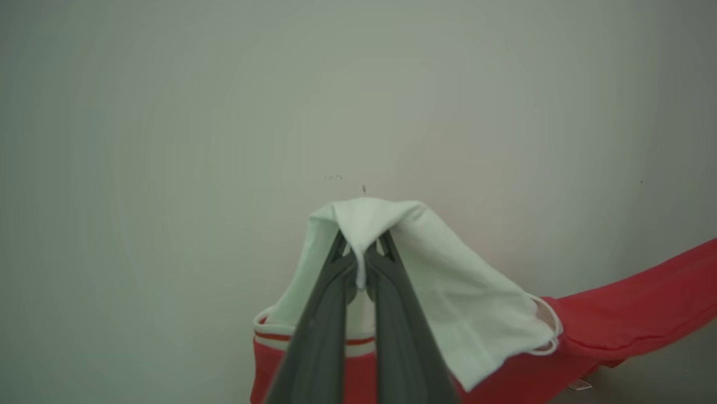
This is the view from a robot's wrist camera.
What distance is the plain pale wall at column 223, row 112 from the camera at? No need to be exact. Write numbers in words.
Answer: twenty-four centimetres
The surface at column 192, row 264 or the surface at column 113, row 88: which one is nearer the camera?
Answer: the surface at column 113, row 88
Quick one: depth of the surface at column 153, row 359? No need to be exact. Write numbers in words.
Answer: twenty-seven centimetres
Would the surface at column 242, row 85 be farther from the viewpoint than the surface at column 306, row 187?
Answer: no
How far does the camera sit from the surface at column 91, row 251? No need to be exact. Write numbers in words.
Answer: twenty-two centimetres
Guess how far the surface at column 269, row 47 is from the lens. No need to be exact. Write numbers in words.
Answer: twenty-three centimetres
